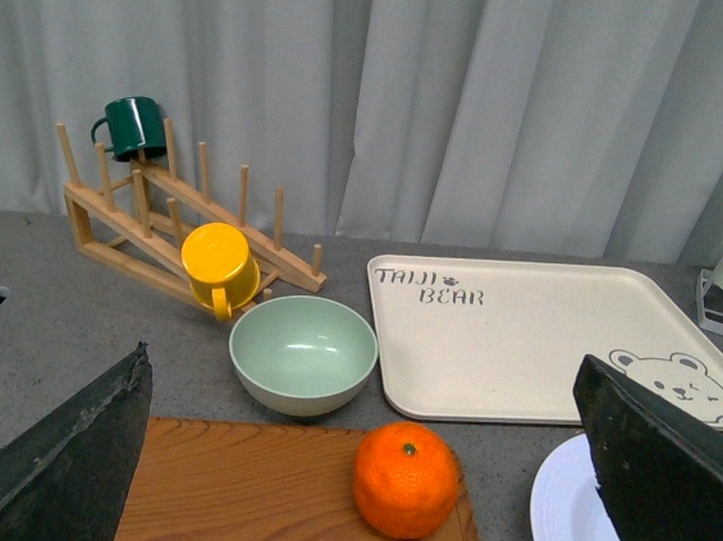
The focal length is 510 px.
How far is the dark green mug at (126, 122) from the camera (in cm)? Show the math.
Physical span ~ 7.7 cm
Opposite edges: (123, 99), (131, 160)
Span in the image = sqrt((131 - 123)**2 + (160 - 99)**2) = 62 px
Depth = focal length * physical span / span in the image = 510 * 7.7 / 62 = 63.3 cm
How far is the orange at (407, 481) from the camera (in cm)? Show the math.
Physical span ~ 7.3 cm
Opposite edges: (353, 481), (461, 481)
Span in the image = 461 - 353 = 108 px
Depth = focal length * physical span / span in the image = 510 * 7.3 / 108 = 34.5 cm
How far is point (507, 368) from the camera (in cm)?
53.2
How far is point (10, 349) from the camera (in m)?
0.52
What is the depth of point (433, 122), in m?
0.66
